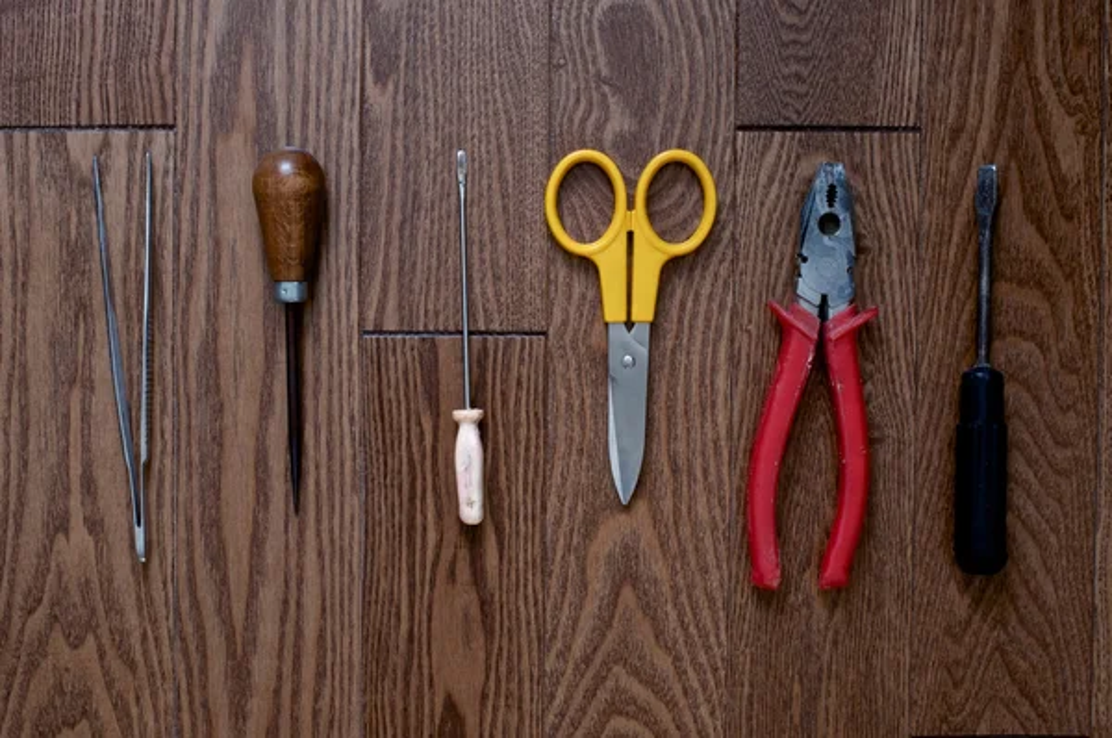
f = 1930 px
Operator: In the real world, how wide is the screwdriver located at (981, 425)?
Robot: Around 2.1 cm.
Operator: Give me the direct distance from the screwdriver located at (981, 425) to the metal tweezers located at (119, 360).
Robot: Around 37.7 cm.
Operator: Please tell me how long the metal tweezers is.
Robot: Around 17.7 cm.
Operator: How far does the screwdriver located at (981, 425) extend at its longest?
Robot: Around 17.6 cm.
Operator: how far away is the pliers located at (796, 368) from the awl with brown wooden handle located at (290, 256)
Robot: Around 22.3 cm.
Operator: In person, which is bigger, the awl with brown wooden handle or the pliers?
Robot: The pliers.
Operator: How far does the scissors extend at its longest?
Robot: Around 14.8 cm.
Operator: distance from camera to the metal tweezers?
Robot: Around 85.1 cm.
